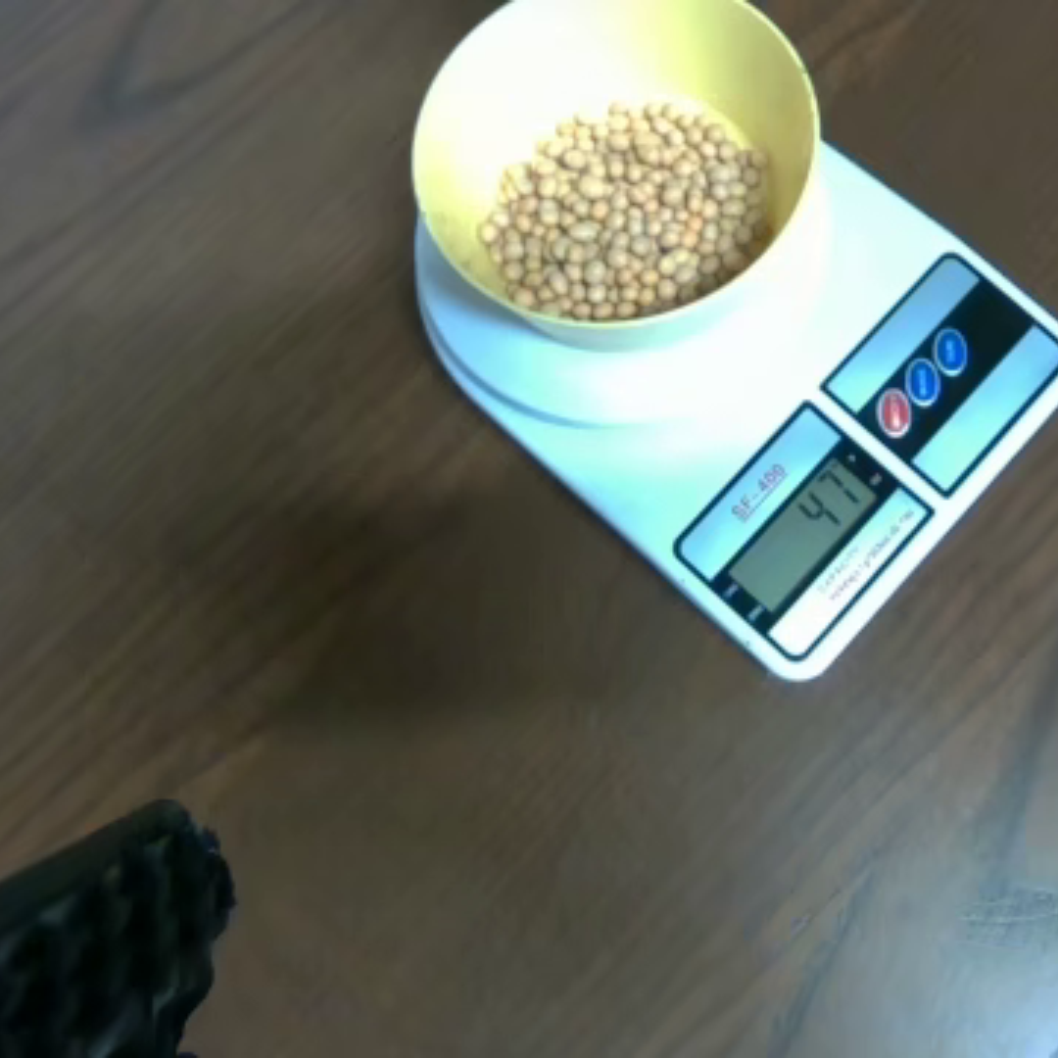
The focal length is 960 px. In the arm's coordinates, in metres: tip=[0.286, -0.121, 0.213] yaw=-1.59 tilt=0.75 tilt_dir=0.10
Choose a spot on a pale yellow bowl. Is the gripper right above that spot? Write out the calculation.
Pale yellow bowl: at (568, 57)
Spot straight below the gripper: (726, 832)
Gap right in the image ≈ -0.046 m
Gap up in the image ≈ 0.240 m
Image right, in the arm's axes = (cos(yaw), sin(yaw)) = (cos(-1.59), sin(-1.59)) = (-0.019, -1.000)
Image up, in the arm's axes = (-sin(yaw), cos(yaw)) = (1.000, -0.019)
Move = gap right × image right + gap up × image up = -0.046 × (-0.019, -1.000) + 0.240 × (1.000, -0.019) = (0.241, 0.041) m
Goal = tip + move = (0.286, -0.121) + (0.241, 0.041) = (0.527, -0.080) m
Distance to move = √(0.241² + 0.041²) = 0.244 m
Lined up (within 0.02 m)? 0.244 ≥ 0.02, so no
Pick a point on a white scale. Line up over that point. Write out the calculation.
White scale: at (783, 445)
Spot straight below the gripper: (726, 832)
Gap right in the image ≈ 0.021 m
Gap up in the image ≈ 0.121 m
Image right, in the arm's axes = (cos(yaw), sin(yaw)) = (cos(-1.59), sin(-1.59)) = (-0.019, -1.000)
Image up, in the arm's axes = (-sin(yaw), cos(yaw)) = (1.000, -0.019)
Move = gap right × image right + gap up × image up = 0.021 × (-0.019, -1.000) + 0.121 × (1.000, -0.019) = (0.121, -0.023) m
Goal = tip + move = (0.286, -0.121) + (0.121, -0.023) = (0.407, -0.144) m
Distance to move = √(0.121² + (-0.023)²) = 0.123 m
Lined up already (within 0.02 m)? 0.123 ≥ 0.02, so no
